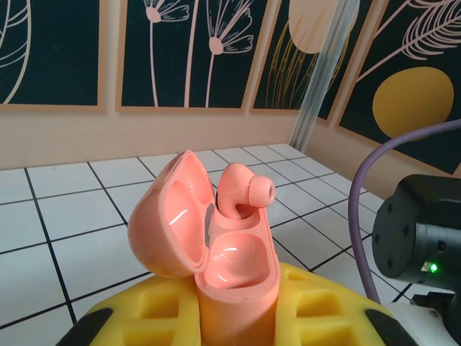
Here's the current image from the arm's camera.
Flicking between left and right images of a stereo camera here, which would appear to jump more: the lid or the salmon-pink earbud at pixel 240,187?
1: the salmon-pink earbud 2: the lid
2

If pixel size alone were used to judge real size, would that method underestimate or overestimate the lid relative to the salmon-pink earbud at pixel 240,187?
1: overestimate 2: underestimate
1

